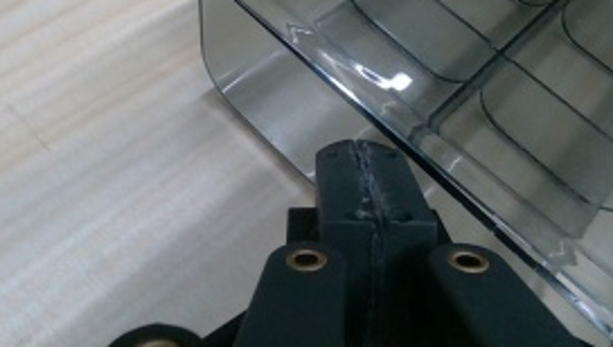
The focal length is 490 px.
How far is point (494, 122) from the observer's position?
0.529ft

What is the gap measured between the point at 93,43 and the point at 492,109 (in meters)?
0.13

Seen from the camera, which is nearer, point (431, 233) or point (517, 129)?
point (431, 233)

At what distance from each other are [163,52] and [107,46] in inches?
0.68

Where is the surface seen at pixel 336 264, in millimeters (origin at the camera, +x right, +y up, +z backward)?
(4, -13, -72)

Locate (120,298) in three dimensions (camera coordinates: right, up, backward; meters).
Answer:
(-0.045, -0.030, -0.120)

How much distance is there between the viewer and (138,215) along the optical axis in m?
0.13

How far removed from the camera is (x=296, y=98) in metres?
0.11

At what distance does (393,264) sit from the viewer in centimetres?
7.8

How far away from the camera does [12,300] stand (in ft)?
0.38

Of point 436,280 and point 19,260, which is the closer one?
point 436,280

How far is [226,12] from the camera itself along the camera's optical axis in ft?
0.36

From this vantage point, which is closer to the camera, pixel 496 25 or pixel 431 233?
pixel 431 233

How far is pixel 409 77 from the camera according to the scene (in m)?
0.16

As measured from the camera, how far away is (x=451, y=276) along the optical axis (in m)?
0.07

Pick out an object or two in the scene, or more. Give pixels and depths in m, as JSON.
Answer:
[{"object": "box wall", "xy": [309, 122], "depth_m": 0.117}]

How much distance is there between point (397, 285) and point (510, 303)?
0.02 metres

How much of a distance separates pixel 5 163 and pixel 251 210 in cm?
6.6
